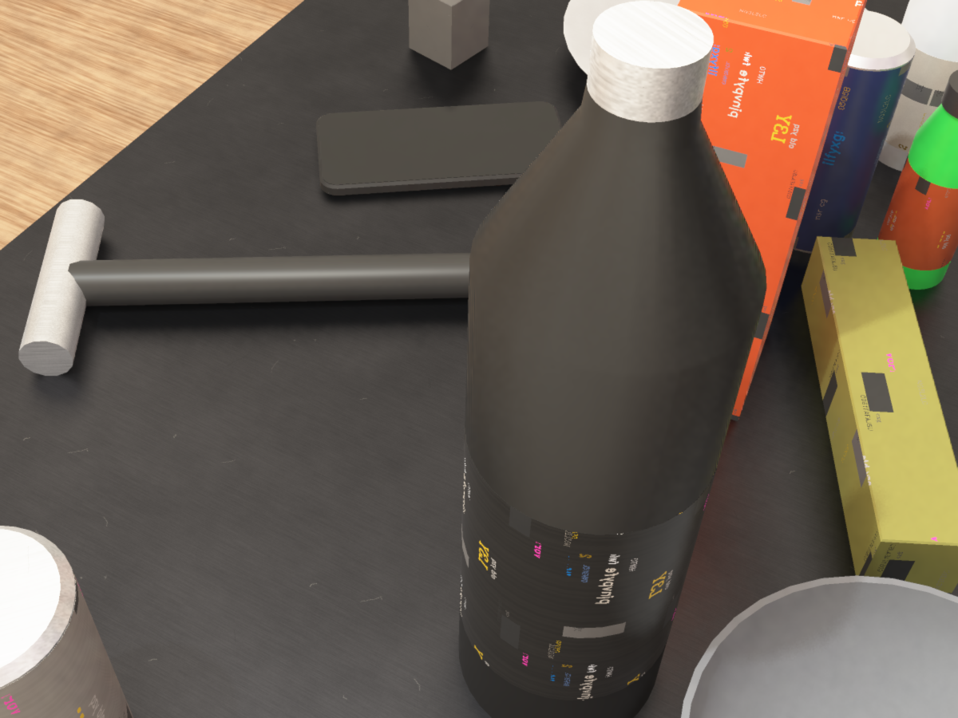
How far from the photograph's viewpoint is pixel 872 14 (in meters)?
0.636

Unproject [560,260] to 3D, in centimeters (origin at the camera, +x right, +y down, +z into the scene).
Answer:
(2.2, -2.6, 32.4)

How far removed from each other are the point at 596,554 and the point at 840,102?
13.37 inches

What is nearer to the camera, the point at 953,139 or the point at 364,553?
the point at 364,553

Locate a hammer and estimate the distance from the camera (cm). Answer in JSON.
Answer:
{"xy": [204, 282], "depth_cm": 64.8}

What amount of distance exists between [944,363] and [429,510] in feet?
0.964

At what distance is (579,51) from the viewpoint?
807 millimetres

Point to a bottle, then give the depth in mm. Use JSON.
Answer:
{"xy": [600, 380], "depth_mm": 331}

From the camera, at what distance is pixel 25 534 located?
0.420 metres

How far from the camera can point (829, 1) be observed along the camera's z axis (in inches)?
18.73

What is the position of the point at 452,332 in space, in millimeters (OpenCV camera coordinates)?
(-15, -15, 657)

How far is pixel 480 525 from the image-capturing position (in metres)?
0.420

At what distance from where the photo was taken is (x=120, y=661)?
0.520 m

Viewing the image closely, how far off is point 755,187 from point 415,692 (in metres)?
0.260

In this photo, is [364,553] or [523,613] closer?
[523,613]

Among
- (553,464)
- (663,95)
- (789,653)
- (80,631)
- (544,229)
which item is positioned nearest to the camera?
(663,95)

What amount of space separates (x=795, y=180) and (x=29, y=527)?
38.1 centimetres

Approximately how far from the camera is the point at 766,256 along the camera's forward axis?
53.8cm

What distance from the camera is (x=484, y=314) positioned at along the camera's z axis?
0.346 metres
